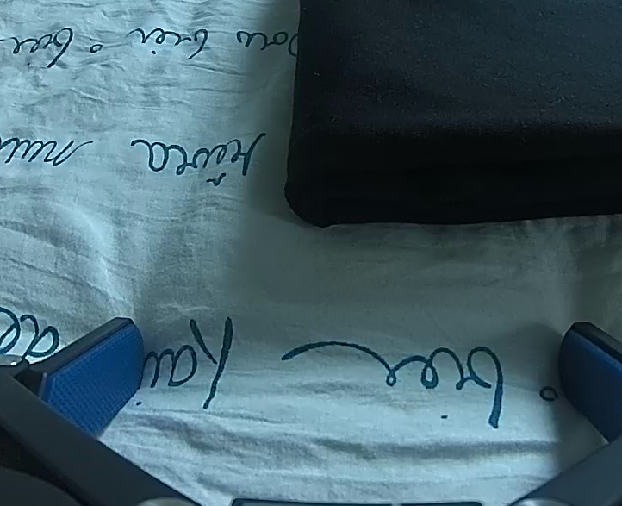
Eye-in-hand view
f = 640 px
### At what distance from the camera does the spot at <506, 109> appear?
About 166 mm

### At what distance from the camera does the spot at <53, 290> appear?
About 169 mm

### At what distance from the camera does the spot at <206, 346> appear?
About 157 mm

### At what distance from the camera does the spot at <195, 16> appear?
About 258 mm

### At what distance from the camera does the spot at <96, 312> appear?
About 165 mm

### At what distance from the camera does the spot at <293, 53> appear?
About 232 mm

